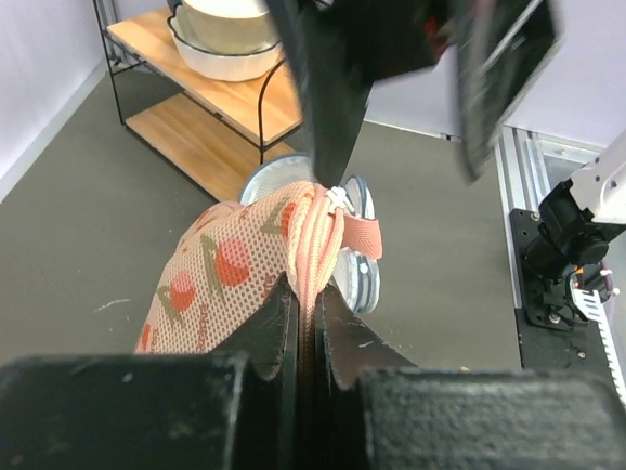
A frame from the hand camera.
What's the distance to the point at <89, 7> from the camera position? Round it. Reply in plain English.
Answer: The point at <89, 7> sits 70 cm from the camera.
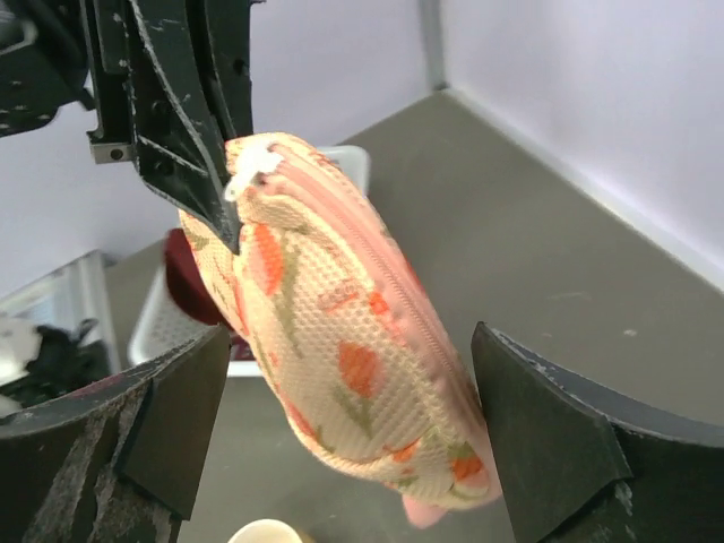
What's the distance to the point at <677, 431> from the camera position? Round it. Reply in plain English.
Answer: The point at <677, 431> sits 7 cm from the camera.
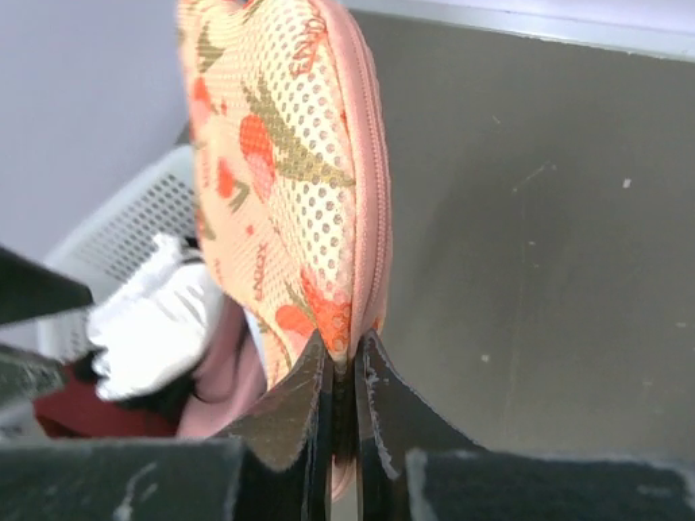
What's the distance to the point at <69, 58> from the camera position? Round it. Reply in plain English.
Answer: The point at <69, 58> sits 66 cm from the camera.
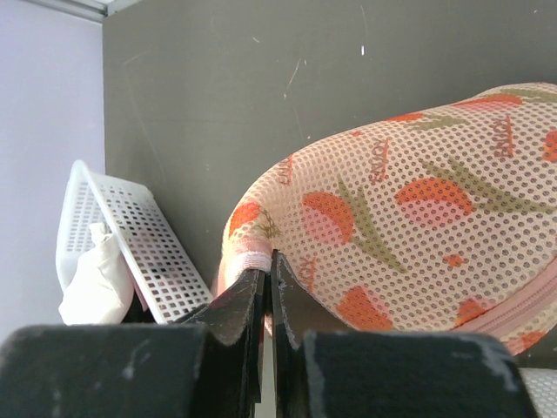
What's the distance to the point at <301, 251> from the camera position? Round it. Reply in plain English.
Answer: The point at <301, 251> sits 17 cm from the camera.
